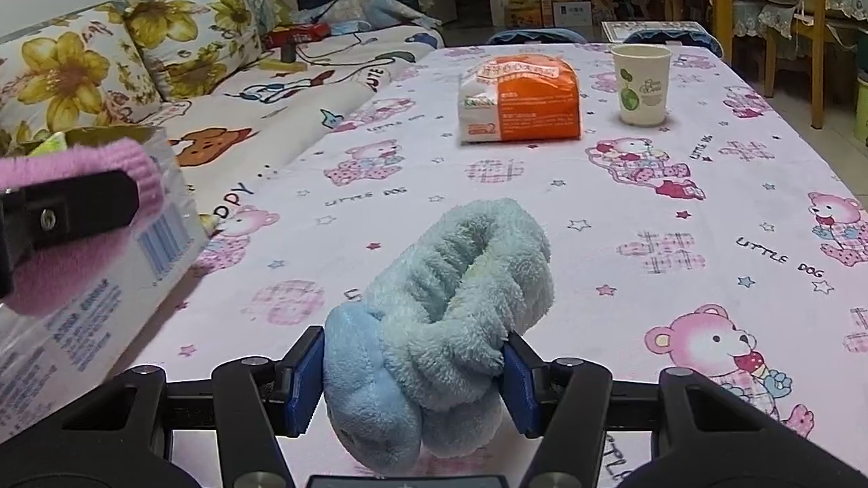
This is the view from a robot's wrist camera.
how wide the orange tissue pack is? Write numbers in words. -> twelve centimetres
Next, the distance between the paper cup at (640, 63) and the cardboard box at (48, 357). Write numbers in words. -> fifty-three centimetres
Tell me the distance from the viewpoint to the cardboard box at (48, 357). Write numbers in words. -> twenty-one centimetres
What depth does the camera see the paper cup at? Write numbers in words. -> forty-five centimetres
